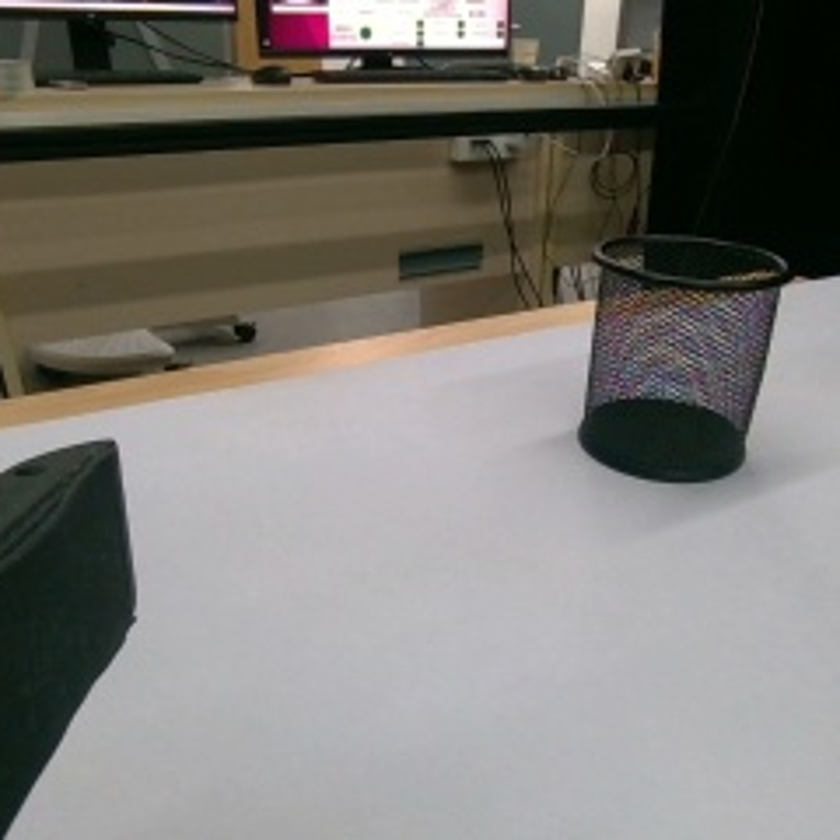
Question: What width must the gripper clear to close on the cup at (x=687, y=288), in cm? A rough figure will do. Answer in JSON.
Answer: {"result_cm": 7}

